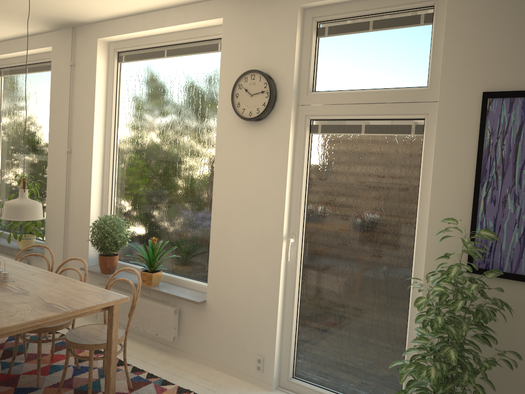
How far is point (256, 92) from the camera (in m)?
3.284
